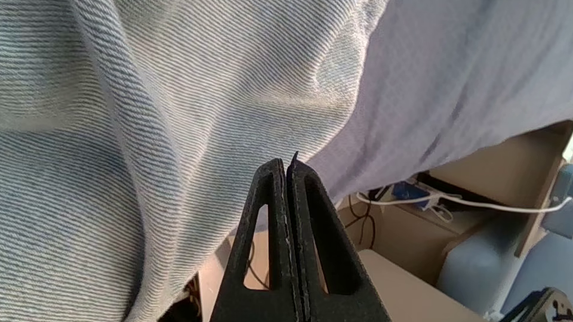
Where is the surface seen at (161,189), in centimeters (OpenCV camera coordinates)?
(-3.4, 0.8, 10.2)

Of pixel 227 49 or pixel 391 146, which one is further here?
pixel 391 146

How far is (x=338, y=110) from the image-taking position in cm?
15.7

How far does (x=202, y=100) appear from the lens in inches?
5.16

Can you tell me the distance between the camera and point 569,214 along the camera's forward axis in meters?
1.10

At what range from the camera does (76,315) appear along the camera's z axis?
0.334 feet

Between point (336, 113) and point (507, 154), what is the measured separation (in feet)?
3.72

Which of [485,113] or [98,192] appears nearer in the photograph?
[98,192]

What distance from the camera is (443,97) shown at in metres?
0.29

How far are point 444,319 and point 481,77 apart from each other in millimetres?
908

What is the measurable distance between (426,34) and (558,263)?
1265 millimetres

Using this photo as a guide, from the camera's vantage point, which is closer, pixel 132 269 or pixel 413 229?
pixel 132 269

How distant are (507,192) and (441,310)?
384mm

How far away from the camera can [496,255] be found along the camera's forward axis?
116.4 centimetres

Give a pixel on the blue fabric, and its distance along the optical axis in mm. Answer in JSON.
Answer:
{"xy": [48, 145], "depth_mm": 95}

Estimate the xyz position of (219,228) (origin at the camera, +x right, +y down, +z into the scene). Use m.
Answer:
(-0.023, 0.023, 0.133)

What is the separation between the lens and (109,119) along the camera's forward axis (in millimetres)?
101

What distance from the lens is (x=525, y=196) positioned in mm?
1116
